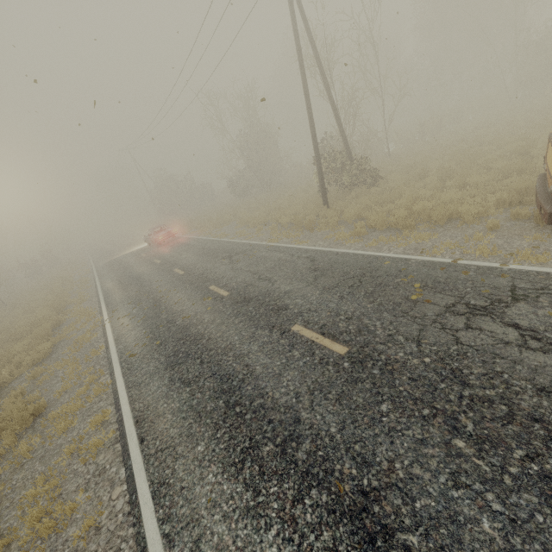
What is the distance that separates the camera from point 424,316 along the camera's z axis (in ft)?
16.3

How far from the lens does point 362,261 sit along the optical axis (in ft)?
25.6

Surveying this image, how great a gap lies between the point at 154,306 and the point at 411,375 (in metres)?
9.22

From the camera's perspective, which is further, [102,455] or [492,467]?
[102,455]

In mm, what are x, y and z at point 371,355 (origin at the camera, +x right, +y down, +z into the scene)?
(1575, 1319, 4562)

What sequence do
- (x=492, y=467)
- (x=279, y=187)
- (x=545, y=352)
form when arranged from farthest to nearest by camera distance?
1. (x=279, y=187)
2. (x=545, y=352)
3. (x=492, y=467)

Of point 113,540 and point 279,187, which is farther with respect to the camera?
point 279,187

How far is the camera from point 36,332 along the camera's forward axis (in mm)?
12219

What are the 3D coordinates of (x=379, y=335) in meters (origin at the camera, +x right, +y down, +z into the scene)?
(1.83, 1.07, 4.91)

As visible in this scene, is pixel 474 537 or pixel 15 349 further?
pixel 15 349

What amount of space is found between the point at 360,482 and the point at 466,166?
13644 millimetres

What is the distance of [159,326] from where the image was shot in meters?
8.66

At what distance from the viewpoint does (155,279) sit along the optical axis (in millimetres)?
13758

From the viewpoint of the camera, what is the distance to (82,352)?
972cm

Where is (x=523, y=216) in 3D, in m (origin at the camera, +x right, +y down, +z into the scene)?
(6.42, -1.53, 7.15)

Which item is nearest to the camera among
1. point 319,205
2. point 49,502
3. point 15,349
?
point 49,502

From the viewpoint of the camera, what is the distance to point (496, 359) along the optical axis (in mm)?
3750

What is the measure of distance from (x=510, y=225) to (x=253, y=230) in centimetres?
1242

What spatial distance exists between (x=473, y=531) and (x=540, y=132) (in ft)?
57.6

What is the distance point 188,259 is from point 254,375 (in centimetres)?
1128

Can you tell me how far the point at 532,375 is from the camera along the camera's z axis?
3.40 meters
